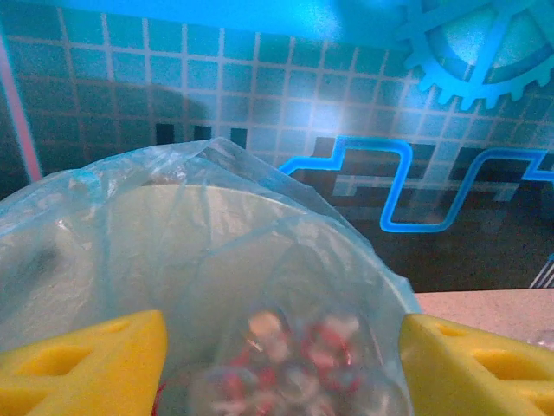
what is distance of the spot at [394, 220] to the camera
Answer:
527 millimeters
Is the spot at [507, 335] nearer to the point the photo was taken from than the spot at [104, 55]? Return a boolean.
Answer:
False
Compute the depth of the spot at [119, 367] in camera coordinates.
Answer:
69 millimeters
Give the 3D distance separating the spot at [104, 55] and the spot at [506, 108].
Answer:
500 millimeters
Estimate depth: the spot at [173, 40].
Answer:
342 millimeters
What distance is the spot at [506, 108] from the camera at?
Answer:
452 millimeters
